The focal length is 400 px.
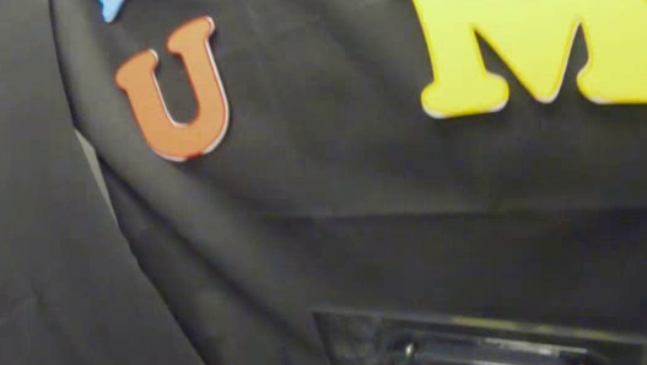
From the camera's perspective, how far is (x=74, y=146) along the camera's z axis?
2.642 feet

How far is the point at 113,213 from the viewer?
2.864ft

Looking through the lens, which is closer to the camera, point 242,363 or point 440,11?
point 440,11

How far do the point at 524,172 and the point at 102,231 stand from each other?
0.88 m

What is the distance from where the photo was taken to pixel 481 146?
509 millimetres

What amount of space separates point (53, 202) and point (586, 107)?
3.359 ft

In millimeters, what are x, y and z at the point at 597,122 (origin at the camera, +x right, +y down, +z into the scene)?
(340, -113, 418)

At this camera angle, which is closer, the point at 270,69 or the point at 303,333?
the point at 270,69

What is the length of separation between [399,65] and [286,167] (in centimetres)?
27.1

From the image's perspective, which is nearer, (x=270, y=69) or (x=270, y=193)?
(x=270, y=69)

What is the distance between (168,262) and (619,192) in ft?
3.05

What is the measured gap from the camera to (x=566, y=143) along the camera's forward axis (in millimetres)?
449

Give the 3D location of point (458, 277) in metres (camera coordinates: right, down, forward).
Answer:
(0.219, 0.171, 0.599)

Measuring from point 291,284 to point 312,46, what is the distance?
0.52m

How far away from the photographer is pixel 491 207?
534 mm

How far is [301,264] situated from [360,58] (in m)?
0.44

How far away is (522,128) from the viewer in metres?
0.47

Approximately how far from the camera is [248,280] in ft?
2.64

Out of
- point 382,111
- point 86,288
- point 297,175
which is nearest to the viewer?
point 382,111

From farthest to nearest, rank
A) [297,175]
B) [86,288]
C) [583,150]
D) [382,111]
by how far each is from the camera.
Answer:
[86,288] → [297,175] → [382,111] → [583,150]

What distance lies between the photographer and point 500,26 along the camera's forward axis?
0.43 m

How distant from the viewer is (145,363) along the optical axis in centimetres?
83.3

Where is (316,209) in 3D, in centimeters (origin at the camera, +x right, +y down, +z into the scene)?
(-1.3, 5.2, 67.6)
